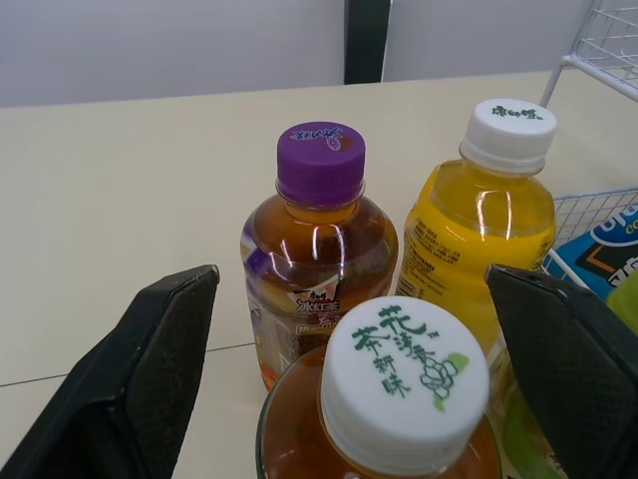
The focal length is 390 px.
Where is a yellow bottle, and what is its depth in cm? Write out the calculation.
Pixel: (487, 225)
Endpoints: (427, 179), (548, 250)
Apparent size = sqrt((548 - 427)^2 + (250 - 179)^2) = 140 px
Physical size: about 5.4 cm
Distance = focal length * physical size / apparent size = 390 * 5.4 / 140 = 15.0 cm
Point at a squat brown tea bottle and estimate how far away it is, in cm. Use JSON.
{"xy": [319, 240], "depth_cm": 13.9}
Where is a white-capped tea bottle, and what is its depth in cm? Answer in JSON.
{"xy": [404, 385], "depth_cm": 6.3}
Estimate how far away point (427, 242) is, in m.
0.16
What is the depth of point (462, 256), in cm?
15.0
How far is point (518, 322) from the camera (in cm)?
8.7
